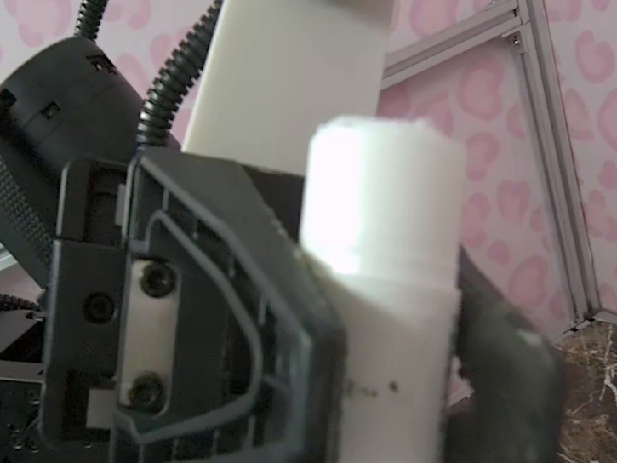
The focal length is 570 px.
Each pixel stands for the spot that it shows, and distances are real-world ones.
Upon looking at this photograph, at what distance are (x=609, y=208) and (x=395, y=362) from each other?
2.527ft

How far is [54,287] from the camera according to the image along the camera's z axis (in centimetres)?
12.7

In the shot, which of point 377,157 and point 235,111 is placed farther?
point 235,111

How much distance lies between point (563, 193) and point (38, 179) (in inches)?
28.68

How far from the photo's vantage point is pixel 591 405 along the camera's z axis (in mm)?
618

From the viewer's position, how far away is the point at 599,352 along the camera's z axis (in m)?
0.70

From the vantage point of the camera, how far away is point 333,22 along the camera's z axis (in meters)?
0.15

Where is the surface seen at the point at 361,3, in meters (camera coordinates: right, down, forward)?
(0.013, -0.049, 0.145)

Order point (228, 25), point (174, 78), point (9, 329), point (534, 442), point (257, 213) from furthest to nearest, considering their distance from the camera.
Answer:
1. point (9, 329)
2. point (174, 78)
3. point (228, 25)
4. point (257, 213)
5. point (534, 442)

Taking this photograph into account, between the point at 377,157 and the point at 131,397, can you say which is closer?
the point at 377,157

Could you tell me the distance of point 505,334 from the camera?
2.86 inches

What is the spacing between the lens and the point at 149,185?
120 millimetres

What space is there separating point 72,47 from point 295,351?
0.605 ft

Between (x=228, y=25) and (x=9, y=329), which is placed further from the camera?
(x=9, y=329)

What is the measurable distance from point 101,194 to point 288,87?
0.05 metres

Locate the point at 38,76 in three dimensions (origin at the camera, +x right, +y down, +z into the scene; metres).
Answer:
(-0.090, -0.047, 0.202)

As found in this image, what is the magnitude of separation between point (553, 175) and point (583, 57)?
0.14m

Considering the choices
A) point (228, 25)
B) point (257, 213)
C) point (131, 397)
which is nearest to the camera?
point (257, 213)

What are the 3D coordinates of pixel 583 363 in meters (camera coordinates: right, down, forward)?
(0.345, 0.157, 0.692)

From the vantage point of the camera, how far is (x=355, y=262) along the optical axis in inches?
2.88

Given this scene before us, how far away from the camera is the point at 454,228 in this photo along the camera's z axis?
7.6 centimetres

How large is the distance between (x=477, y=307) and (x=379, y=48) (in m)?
0.09

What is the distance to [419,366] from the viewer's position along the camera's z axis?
0.07 m
